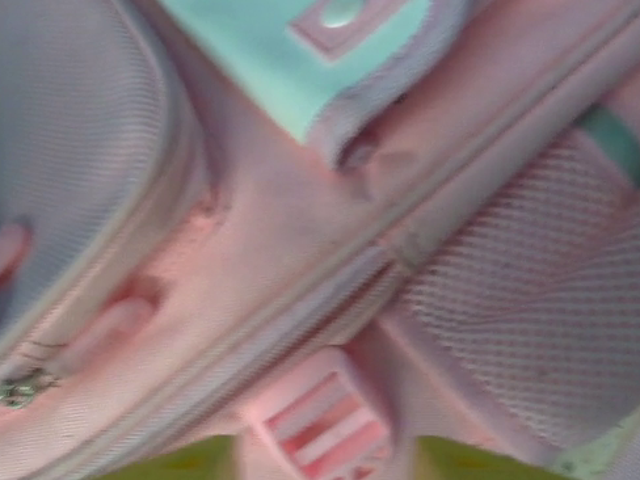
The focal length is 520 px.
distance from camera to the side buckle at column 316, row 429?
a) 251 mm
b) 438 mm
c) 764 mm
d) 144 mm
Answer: d
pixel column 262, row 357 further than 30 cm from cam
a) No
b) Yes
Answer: a
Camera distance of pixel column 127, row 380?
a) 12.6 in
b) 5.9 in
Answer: b
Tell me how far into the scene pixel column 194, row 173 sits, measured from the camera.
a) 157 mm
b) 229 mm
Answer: a
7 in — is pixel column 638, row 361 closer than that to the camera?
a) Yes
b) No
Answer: a
